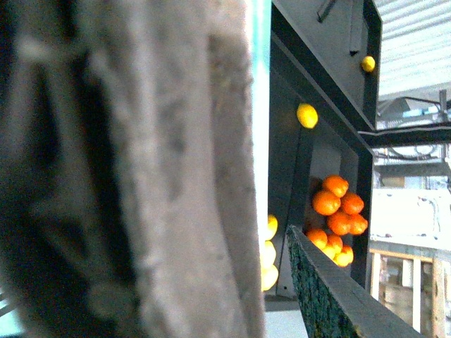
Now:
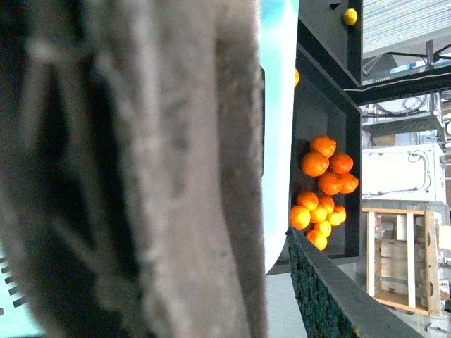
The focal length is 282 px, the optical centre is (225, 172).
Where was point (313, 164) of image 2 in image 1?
[324, 202]
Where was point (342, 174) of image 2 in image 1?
[352, 214]
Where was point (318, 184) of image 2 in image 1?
[328, 222]
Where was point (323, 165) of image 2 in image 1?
[334, 204]
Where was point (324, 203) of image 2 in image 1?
[333, 242]
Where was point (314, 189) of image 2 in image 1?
[324, 228]
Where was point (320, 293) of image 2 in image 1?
on the gripper
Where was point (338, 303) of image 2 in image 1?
on the gripper
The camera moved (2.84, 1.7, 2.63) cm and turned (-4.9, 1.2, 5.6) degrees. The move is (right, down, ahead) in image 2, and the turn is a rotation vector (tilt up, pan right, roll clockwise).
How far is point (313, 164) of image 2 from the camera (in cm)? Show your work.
In image 1: (324, 202)
Lens distortion: small
With the camera's turn undone = (324, 202) rotated by (4.9, -1.2, -5.6) degrees = (318, 168)
Parallax in x = 318 − 313 = 5 px, too small to triangulate
Depth by eye ≈ 92.8 cm
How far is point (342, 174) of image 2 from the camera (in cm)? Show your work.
In image 1: (352, 214)
Lens distortion: small
With the camera's turn undone = (352, 214) rotated by (4.9, -1.2, -5.6) degrees = (346, 177)
Parallax in x = 346 − 342 = 4 px, too small to triangulate
Depth by eye ≈ 100.6 cm
